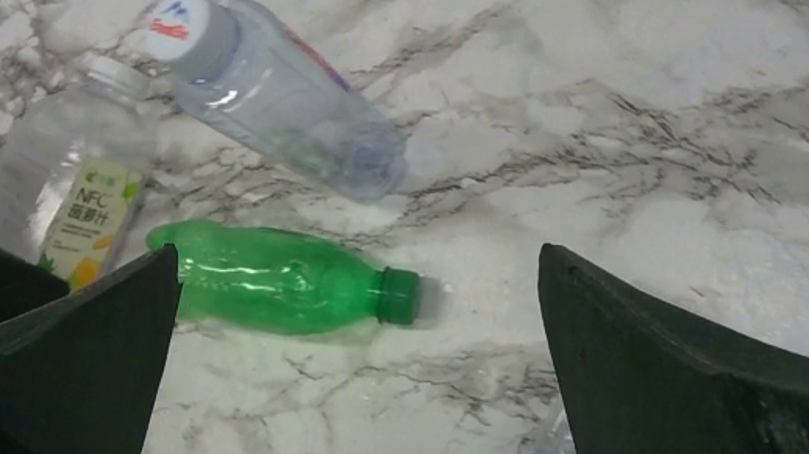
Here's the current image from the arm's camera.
Would packing the green bottle seen at <266, 278> away shrink the tally of items left of the gripper in the camera's view?
A) yes
B) no
A
Exchanging the white cap seen at <119, 75> with the green bottle seen at <266, 278>, does the white cap seen at <119, 75> travel toward the image's right or left side?
A) right
B) left
A
